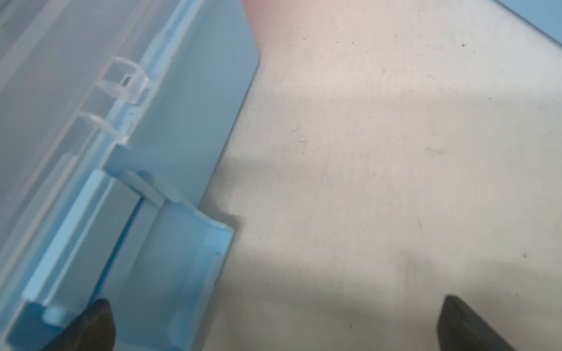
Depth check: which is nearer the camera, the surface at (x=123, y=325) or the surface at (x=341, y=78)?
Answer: the surface at (x=123, y=325)
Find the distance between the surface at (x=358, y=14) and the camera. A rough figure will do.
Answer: 20 cm
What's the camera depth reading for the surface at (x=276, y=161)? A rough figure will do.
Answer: 17 cm
